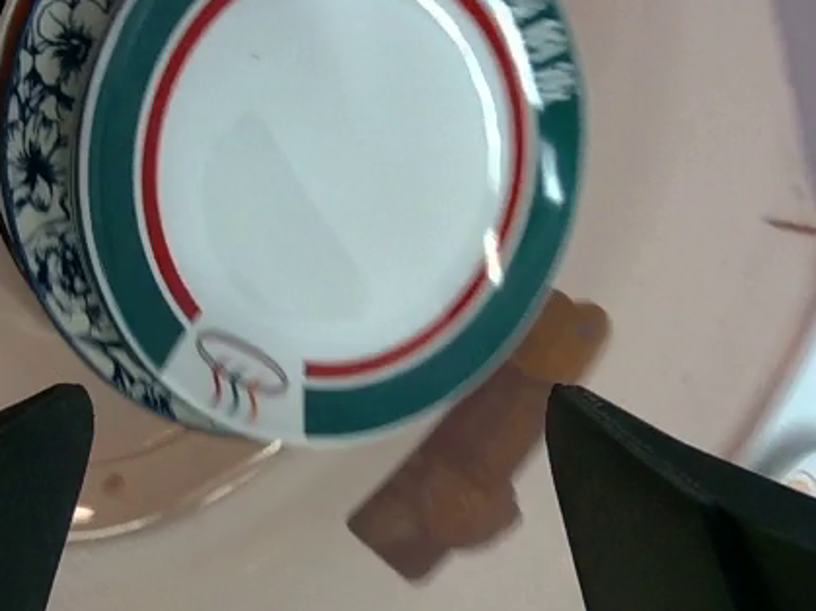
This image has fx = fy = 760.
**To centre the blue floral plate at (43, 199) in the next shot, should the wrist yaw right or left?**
left

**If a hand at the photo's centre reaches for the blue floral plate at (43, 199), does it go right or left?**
left

